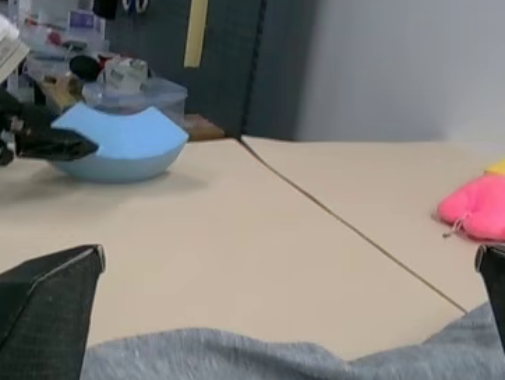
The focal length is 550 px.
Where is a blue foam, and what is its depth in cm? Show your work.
Position in the image: (129, 140)
Endpoints: (117, 182), (121, 115)
Size in the image = sqrt((121 - 117)^2 + (182 - 115)^2) = 67 px
True size ≈ 6.5 cm
Distance from the camera = focal length * true size / size in the image = 550 * 6.5 / 67 = 53.4 cm
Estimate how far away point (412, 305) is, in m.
0.41
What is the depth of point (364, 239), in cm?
51.5
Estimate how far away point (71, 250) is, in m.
0.09
